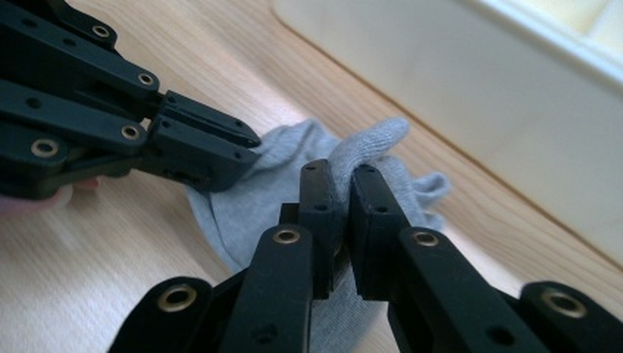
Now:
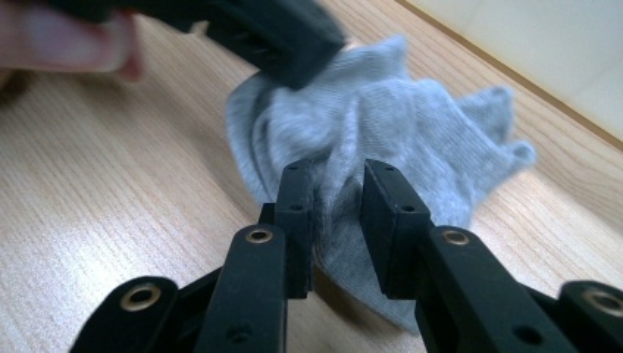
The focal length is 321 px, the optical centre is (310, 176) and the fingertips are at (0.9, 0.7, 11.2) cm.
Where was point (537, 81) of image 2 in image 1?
[459, 145]
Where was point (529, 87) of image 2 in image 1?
[454, 148]
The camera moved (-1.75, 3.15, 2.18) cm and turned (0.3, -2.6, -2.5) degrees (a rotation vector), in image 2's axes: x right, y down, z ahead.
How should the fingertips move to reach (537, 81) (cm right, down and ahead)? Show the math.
In image 1: (459, 145)
Lens distortion: small
With the camera's turn undone = (459, 145) rotated by (-0.3, 2.6, 2.5) degrees = (478, 153)
Parallax in y = 153 - 81 = 72 px
Pixels from centre = 153 - 176 = -23 px
Depth = (focal length * move down - pixels from centre * move ahead) / parallax = (321 * 3.15 - (-23) * 2.18) / 72 = (1011.15 - (-50.14)) / 72 = 1061.29 / 72 = 14.7 cm
Right of the camera = (x - centre x) * depth / focal length = (537 - 310) * 14.7 / 321 = 10.4 cm
Down from the camera = (y - centre y) * depth / focal length = (81 - 176) * 14.7 / 321 = -4.4 cm
Offset = (right, down, depth) - fingertips = (10.4, -4.4, 14.7) - (0.9, 0.7, 11.2) = (9.5, -5.1, 3.5) cm
Between the fingers? no
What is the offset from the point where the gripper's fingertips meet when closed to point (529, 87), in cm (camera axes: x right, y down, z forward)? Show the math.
In image 1: (454, 148)
Lens distortion: small
With the camera's turn undone = (454, 148) rotated by (-0.3, 2.6, 2.5) degrees = (473, 156)
Parallax in y = 156 - 87 = 69 px
Pixels from centre = 156 - 176 = -20 px
Depth = (focal length * move down - pixels from centre * move ahead) / parallax = (321 * 3.15 - (-20) * 2.18) / 69 = (1011.15 - (-43.6)) / 69 = 1054.75 / 69 = 15.3 cm
Right of the camera ~ 10.6 cm
Down from the camera ~ -4.3 cm
Offset = (right, down, depth) - fingertips = (10.6, -4.3, 15.3) - (0.9, 0.7, 11.2) = (9.7, -5.0, 4.1) cm
Between the fingers? no
